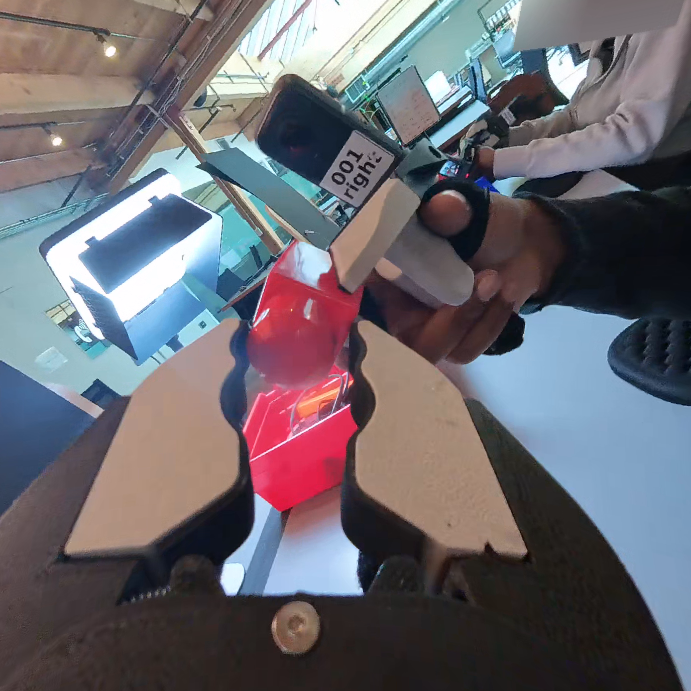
Report the depth value at point 588,154. Approx. 0.875 metres
How far off is point 365,569 from point 255,382? Approx. 1.016 metres
Determine whether point 220,58 or point 571,467 is closer to the camera. Point 571,467
is point 365,569 further away than 0.5 metres from cam
Reply YES or NO. NO
For this image, determine the depth of point 255,382. Approx. 1.352 metres
From where this photo was taken, how far away is point 676,207? Approx. 0.262 metres
Quick sanity check: point 435,429 more than 0.14 metres out from the camera? Reply YES or NO. NO
